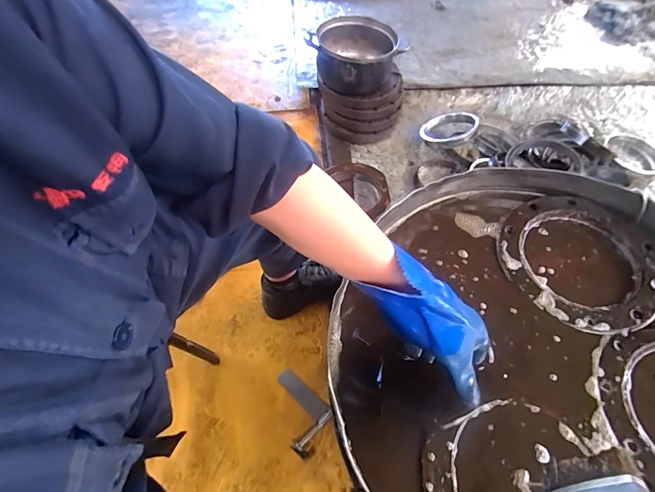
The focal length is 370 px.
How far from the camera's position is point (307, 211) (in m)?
0.353

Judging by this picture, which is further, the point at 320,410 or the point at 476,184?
the point at 320,410

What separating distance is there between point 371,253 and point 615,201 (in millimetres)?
453

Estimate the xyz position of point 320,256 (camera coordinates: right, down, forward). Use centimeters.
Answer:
(-0.7, 1.0, 37.9)

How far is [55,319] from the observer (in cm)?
24.2

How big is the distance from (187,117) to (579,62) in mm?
1647

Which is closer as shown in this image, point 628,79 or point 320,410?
point 320,410

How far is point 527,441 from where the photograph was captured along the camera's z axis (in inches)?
16.65

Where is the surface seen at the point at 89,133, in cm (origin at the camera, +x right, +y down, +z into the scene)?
(-14.5, -6.9, 22.8)

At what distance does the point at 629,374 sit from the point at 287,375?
1.944 ft

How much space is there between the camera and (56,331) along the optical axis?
9.59 inches

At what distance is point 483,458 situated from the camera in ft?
1.369

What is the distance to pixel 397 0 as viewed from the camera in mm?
1756

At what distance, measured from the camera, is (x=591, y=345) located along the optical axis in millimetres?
478

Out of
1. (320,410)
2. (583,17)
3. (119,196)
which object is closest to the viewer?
(119,196)

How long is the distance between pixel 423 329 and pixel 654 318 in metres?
0.348

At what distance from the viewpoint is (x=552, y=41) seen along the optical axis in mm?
1501

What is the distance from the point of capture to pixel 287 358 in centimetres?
83.3

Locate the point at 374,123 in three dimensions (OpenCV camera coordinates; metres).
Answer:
(0.143, -0.376, 1.122)

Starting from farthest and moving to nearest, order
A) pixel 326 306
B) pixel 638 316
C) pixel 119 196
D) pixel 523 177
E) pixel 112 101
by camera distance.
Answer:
1. pixel 326 306
2. pixel 523 177
3. pixel 638 316
4. pixel 119 196
5. pixel 112 101

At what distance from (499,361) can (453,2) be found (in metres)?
1.872

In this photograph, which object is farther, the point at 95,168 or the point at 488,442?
the point at 488,442

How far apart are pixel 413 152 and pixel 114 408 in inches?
41.99
